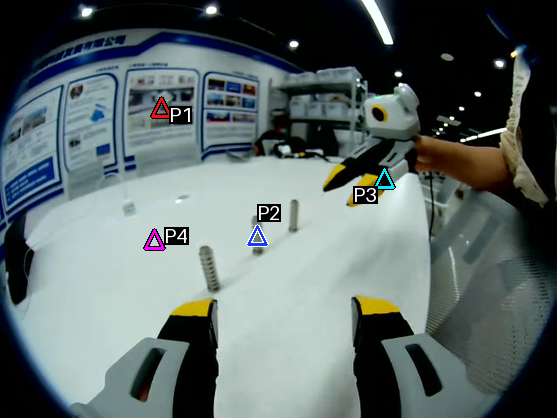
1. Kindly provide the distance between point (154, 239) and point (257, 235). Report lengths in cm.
19.8 centimetres.
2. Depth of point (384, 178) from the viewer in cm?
19.9 centimetres.
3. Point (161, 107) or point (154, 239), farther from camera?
Point (161, 107).
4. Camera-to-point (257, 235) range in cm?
25.8 centimetres.
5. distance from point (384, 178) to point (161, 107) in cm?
224.0 centimetres.
